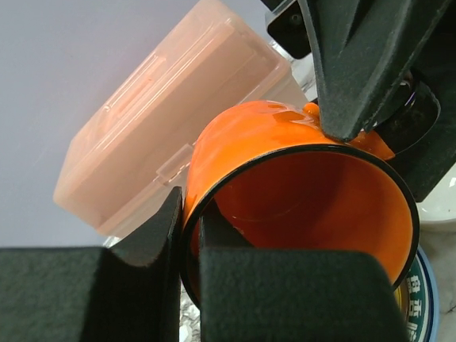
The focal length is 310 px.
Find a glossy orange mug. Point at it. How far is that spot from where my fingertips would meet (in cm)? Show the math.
Where the fingertips would meet: pixel (193, 194), depth ≈ 14.9 cm
Glossy orange mug: pixel (296, 189), depth ≈ 17.5 cm
Forward = object depth - fingertip depth = 17.5 - 14.9 = 2.6 cm
Right of the fingertips ≈ 5.7 cm
Down from the fingertips ≈ 0.0 cm
Total distance = √(forward² + right² + down²) = √(2.6² + 5.7² + 0.0²) = 6.3 cm
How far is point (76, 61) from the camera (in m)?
0.61
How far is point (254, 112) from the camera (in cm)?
14.8
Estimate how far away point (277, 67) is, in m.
0.42
